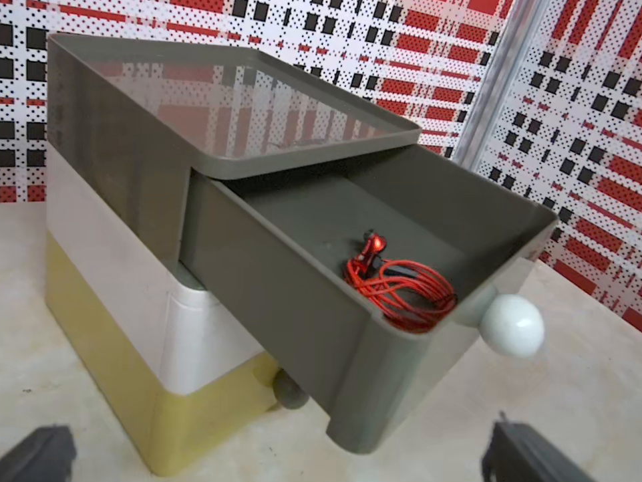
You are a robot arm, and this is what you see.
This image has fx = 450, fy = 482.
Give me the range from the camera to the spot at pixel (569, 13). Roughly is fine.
I'd say 0.75 m.
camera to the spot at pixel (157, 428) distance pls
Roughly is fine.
Estimated at 0.28 m.
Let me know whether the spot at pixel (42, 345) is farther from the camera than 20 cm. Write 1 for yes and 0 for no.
1
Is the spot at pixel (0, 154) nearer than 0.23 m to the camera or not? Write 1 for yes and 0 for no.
0
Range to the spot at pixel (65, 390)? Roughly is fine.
Roughly 0.33 m.
